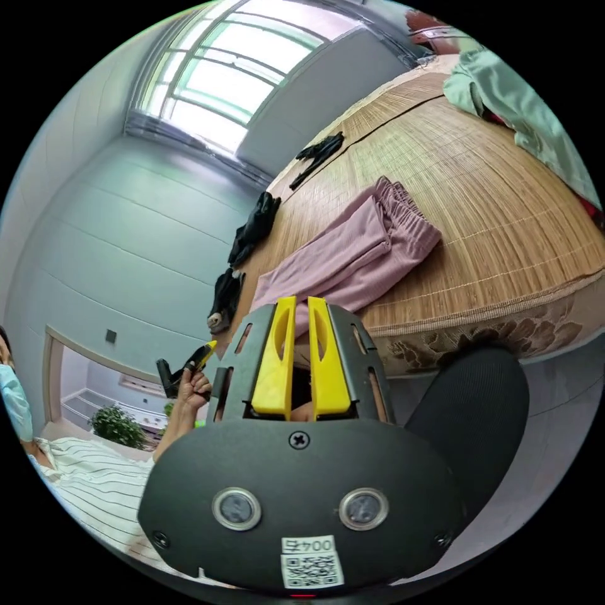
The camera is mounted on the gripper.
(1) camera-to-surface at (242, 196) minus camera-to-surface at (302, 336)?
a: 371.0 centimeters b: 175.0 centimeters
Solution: b
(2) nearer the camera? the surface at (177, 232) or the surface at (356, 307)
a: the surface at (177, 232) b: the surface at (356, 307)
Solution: b
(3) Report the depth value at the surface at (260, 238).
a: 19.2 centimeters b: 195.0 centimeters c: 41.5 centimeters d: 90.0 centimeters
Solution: d
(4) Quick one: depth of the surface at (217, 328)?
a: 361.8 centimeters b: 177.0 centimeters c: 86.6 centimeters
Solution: c
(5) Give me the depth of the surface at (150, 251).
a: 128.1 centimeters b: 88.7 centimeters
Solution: a
